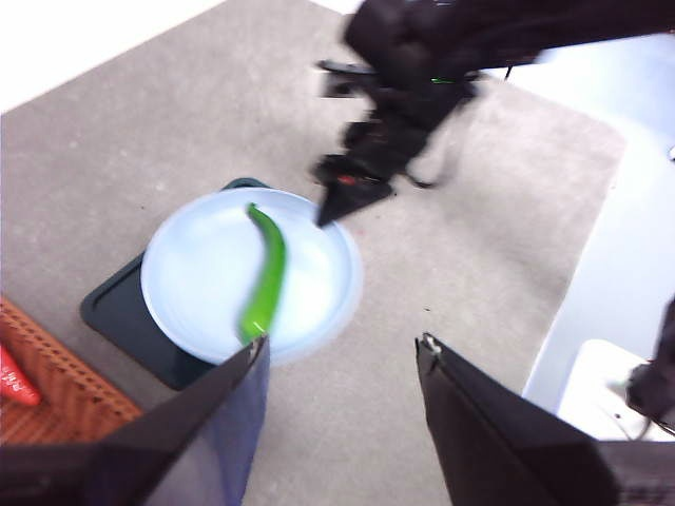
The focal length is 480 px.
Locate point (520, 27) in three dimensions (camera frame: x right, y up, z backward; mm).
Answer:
(111, 144, -306)

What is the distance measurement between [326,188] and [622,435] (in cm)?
37.9

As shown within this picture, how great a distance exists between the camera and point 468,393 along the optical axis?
0.095 meters

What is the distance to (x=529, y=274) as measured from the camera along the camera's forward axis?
23.46 inches

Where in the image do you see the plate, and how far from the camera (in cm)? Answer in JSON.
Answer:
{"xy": [200, 274], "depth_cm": 46.6}

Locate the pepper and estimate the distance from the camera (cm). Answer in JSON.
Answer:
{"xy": [265, 276], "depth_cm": 46.9}

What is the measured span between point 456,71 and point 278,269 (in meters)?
0.246

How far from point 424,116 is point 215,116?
453mm

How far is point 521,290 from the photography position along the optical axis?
1.902 feet

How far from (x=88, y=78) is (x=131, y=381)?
52.6 cm

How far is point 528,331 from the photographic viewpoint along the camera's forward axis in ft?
1.785

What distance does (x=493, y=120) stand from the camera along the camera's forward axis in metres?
0.785

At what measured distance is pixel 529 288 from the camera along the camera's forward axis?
582 mm

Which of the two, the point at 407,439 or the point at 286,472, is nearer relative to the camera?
the point at 286,472

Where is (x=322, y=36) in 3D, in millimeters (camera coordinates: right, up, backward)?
(-43, 404, -892)

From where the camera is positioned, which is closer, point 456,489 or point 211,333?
point 456,489

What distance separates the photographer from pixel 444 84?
34.7cm

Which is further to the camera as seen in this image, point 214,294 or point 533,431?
point 214,294

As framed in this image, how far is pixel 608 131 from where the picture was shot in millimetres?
797
